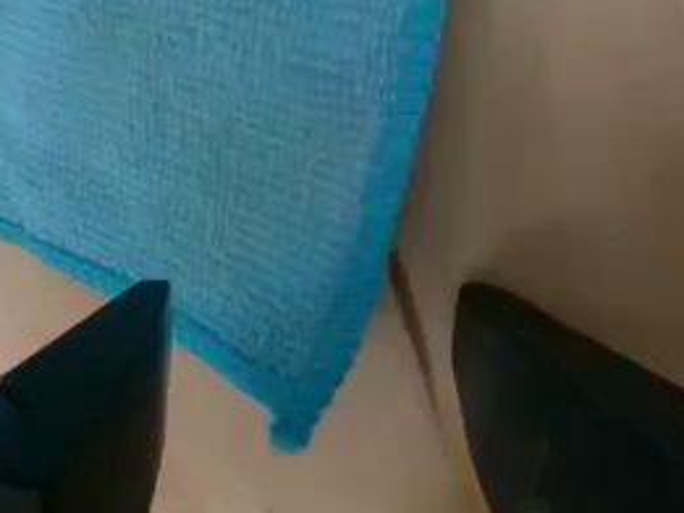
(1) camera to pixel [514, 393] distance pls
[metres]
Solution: 0.090 metres.
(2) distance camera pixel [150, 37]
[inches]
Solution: 4.2 inches.
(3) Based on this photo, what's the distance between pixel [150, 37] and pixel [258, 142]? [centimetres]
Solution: 2.0 centimetres.
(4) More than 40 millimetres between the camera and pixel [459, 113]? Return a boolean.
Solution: True
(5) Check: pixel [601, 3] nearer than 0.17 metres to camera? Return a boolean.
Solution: True
